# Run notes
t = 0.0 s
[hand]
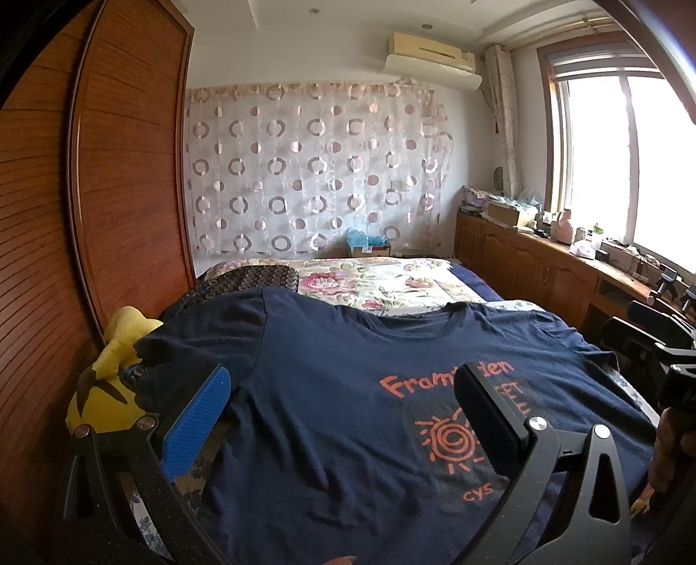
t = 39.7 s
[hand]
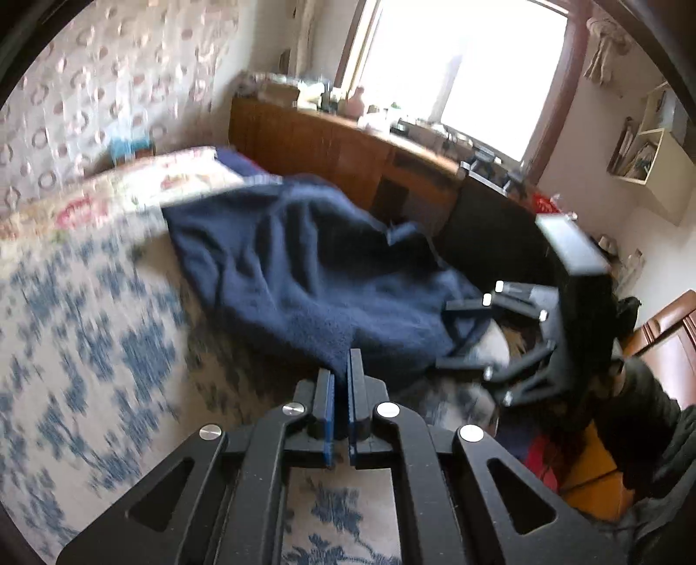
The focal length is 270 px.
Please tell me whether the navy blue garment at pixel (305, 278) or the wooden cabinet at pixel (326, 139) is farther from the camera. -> wooden cabinet
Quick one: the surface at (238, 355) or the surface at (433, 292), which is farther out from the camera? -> surface at (433, 292)
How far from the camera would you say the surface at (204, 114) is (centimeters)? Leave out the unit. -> 149
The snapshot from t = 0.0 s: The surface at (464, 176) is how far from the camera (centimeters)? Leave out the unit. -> 201
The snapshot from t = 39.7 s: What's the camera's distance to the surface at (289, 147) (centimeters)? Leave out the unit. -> 150
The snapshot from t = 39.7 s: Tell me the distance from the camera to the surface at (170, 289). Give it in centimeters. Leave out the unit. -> 22
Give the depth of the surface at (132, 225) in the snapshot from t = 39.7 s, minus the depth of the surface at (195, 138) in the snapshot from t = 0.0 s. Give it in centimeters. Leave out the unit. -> -130
